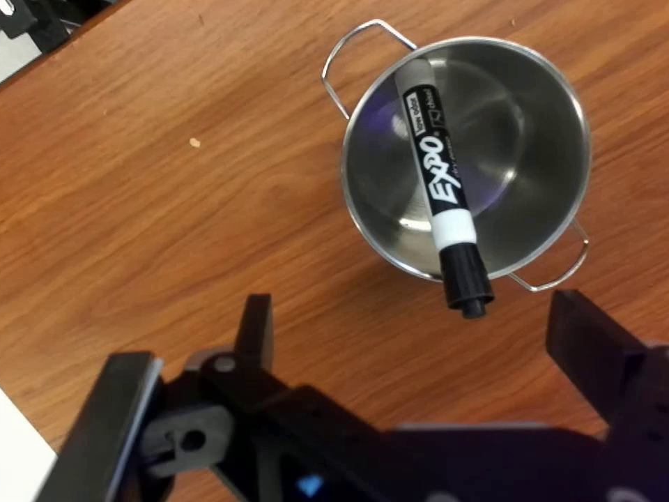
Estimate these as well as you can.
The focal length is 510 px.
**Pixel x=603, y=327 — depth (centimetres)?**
13.4 centimetres

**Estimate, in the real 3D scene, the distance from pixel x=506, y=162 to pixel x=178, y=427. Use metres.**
0.204 metres

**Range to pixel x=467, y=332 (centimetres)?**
30.4 centimetres

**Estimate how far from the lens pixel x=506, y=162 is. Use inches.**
10.0 inches

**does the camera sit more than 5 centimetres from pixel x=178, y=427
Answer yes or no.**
Yes

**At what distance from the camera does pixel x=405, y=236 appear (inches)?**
10.3 inches

